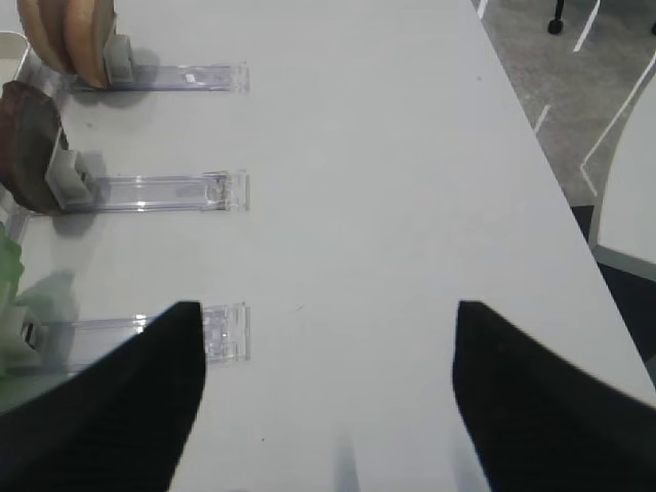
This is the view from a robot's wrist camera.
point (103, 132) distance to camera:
40 centimeters
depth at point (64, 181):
32 centimeters
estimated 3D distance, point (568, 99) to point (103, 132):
160 centimeters
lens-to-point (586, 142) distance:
153 centimeters
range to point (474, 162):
43 centimeters
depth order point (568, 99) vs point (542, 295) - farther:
point (568, 99)
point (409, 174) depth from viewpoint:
41 centimeters
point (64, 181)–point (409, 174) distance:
25 centimeters
